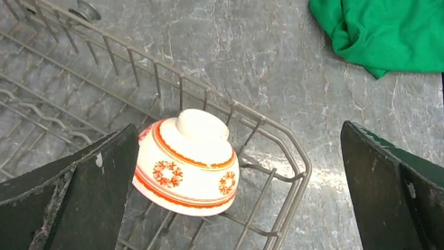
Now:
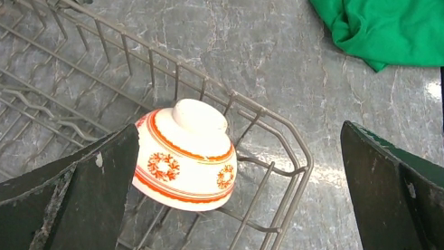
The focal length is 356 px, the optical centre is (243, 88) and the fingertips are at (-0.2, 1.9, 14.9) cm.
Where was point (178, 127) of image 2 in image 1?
[181, 136]
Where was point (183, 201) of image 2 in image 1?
[186, 206]
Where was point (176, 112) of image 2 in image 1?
[180, 122]
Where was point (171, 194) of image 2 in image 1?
[175, 200]
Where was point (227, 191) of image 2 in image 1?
[229, 197]
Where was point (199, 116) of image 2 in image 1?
[201, 125]
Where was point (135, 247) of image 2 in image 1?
out of view
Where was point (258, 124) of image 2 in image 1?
[259, 132]
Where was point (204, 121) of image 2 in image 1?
[206, 130]
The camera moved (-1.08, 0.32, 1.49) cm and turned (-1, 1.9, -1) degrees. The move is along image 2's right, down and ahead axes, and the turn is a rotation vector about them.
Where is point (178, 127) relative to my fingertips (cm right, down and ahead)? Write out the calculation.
Match in image 1: (181, 136)
Lens distortion: small, but the point shifts too little to triangulate reliably
Depth ≈ 29.6 cm
Right of the camera = (x − centre x) × depth ÷ focal length = (178 − 243) × 29.6 ÷ 356 = -5.4 cm
Down from the camera = (y − centre y) × depth ÷ focal length = (127 − 88) × 29.6 ÷ 356 = 3.2 cm
Offset = (right, down, depth) − fingertips = (-5.4, 3.2, 29.6) − (-0.2, 1.9, 14.9) = (-5.2, 1.3, 14.7) cm
Is that point where the fingertips would close? no
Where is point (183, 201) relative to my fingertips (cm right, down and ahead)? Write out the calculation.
Match in image 1: (186, 206)
Lens distortion: small, but the point shifts too little to triangulate reliably
Depth ≈ 28.1 cm
Right of the camera = (x − centre x) × depth ÷ focal length = (183 − 243) × 28.1 ÷ 356 = -4.7 cm
Down from the camera = (y − centre y) × depth ÷ focal length = (201 − 88) × 28.1 ÷ 356 = 8.9 cm
Offset = (right, down, depth) − fingertips = (-4.7, 8.9, 28.1) − (-0.2, 1.9, 14.9) = (-4.5, 7.0, 13.2) cm
Is that point where the fingertips would close? no
